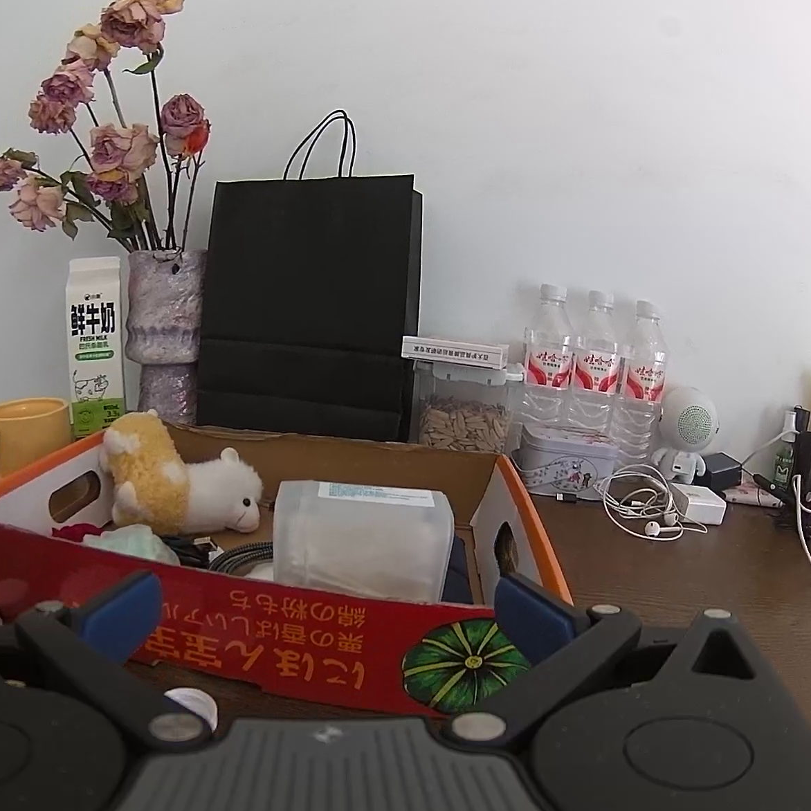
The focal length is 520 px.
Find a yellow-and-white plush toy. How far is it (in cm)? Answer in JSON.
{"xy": [177, 485], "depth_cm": 36.1}
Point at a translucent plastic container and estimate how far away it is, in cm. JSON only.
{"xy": [364, 540], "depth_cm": 23.2}
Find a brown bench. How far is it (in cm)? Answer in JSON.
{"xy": [675, 599], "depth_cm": 31.8}
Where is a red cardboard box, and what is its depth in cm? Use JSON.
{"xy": [260, 641], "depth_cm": 22.2}
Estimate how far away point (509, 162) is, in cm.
54.9
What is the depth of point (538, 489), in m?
0.518
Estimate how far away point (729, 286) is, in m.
0.503
